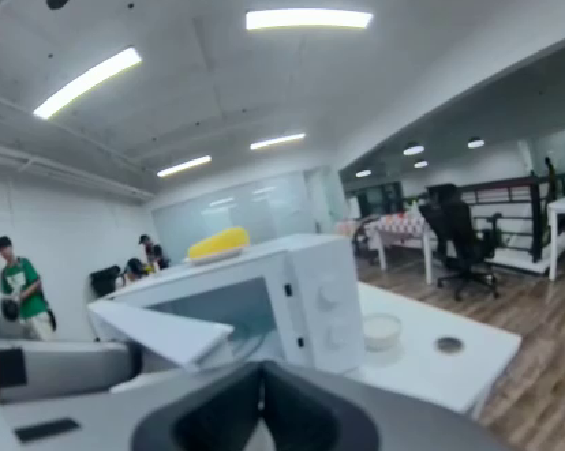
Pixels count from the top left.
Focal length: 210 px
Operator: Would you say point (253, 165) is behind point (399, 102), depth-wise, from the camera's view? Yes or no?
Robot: yes
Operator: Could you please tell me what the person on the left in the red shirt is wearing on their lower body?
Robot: The shirt is green, not red; the trousers are light-coloured.
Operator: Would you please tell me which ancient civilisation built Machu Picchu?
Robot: The Inca civilisation
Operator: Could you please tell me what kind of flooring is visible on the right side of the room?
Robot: The floor on the right looks like brown wood planks.
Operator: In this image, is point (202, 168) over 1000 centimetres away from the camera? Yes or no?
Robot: no
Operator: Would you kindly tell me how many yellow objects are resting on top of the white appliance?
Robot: There is one yellow object on top of it.
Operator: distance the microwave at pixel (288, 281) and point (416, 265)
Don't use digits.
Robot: three hundred twenty-three centimetres
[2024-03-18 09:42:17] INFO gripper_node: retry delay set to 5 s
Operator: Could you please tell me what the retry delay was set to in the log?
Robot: 5 s
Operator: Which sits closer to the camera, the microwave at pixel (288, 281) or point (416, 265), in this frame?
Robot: the microwave at pixel (288, 281)
